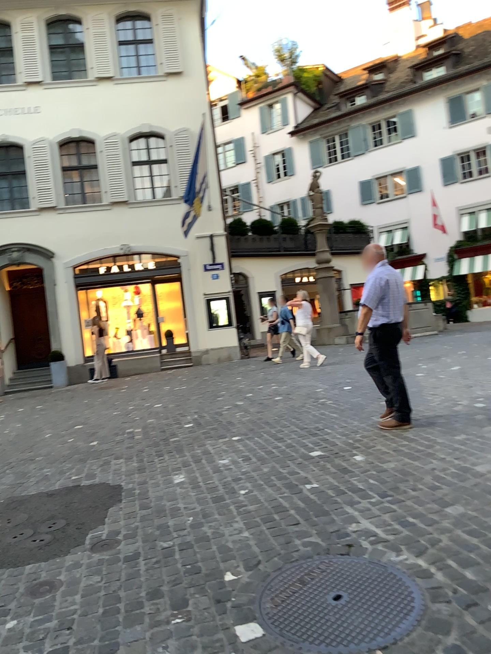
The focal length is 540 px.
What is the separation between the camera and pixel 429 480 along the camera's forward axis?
3.48 m

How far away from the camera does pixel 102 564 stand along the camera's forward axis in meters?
2.88

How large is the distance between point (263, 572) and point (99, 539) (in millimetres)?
1114

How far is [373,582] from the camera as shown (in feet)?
7.96

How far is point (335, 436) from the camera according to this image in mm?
4750

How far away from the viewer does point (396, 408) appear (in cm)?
469

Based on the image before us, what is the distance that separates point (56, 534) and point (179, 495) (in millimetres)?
818

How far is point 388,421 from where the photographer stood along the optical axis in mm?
4730

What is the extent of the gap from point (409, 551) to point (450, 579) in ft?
0.96

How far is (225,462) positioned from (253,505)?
3.31ft

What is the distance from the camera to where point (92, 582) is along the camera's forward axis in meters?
2.70

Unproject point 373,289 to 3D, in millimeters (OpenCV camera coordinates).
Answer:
(1108, -268, 4656)

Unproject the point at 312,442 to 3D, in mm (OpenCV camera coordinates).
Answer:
(586, 1058, 4695)

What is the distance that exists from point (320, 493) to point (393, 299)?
1.92 meters

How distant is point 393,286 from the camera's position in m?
4.67

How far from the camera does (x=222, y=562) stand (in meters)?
2.73

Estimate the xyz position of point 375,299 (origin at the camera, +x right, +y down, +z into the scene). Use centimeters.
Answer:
(113, -18, 466)
